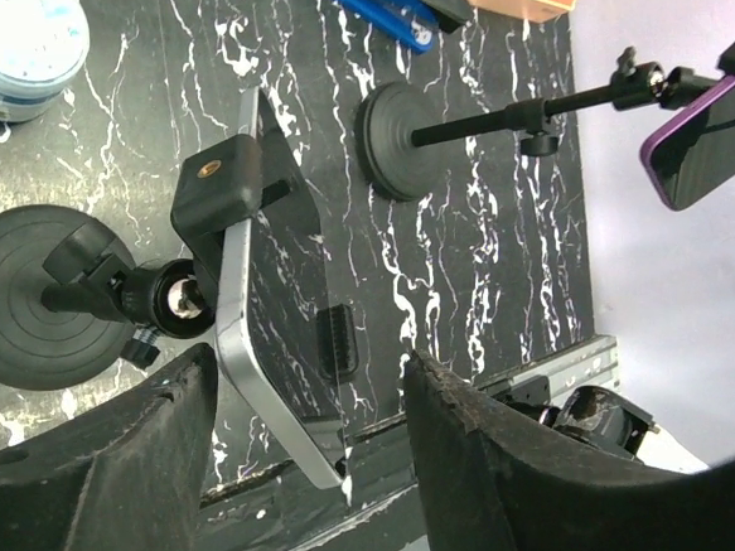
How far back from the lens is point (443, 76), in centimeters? 58 centimeters
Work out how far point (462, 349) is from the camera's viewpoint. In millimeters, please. 594 millimeters
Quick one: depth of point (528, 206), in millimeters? 692 millimeters
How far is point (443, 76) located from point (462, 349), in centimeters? 29 centimeters
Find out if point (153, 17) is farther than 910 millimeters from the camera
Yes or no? no
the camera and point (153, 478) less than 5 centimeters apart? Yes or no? no
